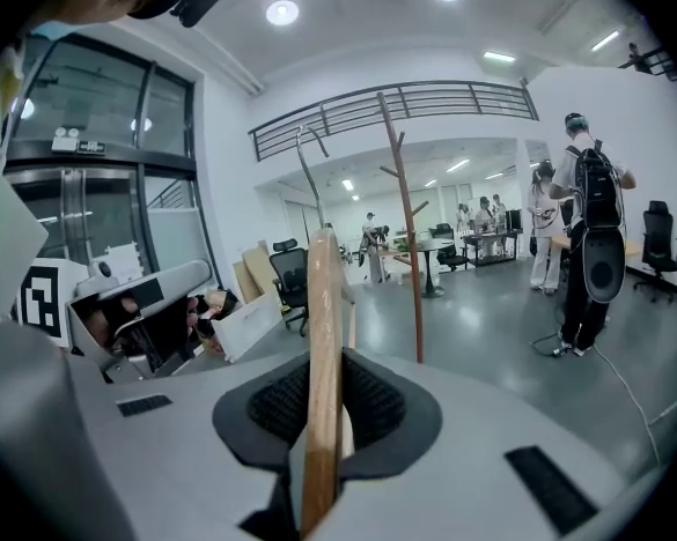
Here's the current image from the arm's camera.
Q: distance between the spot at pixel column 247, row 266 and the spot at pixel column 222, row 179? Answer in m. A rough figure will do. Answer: 1.66
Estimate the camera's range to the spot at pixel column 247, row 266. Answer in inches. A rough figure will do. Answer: 116
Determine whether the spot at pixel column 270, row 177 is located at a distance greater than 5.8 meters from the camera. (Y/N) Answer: N
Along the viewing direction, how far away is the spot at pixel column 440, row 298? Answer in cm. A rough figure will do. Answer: 240
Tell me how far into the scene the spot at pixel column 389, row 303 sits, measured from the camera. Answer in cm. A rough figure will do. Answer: 270
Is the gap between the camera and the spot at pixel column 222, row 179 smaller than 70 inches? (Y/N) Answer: N
